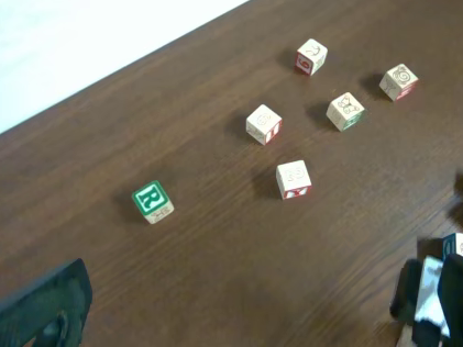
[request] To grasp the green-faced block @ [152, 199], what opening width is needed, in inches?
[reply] Approximately 1.2 inches.
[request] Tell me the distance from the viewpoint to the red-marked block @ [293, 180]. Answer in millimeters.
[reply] Estimated at 388 millimeters.
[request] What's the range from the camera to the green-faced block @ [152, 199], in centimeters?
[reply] Maybe 37.2 centimeters.
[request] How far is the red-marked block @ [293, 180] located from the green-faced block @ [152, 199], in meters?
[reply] They're about 0.150 meters apart.
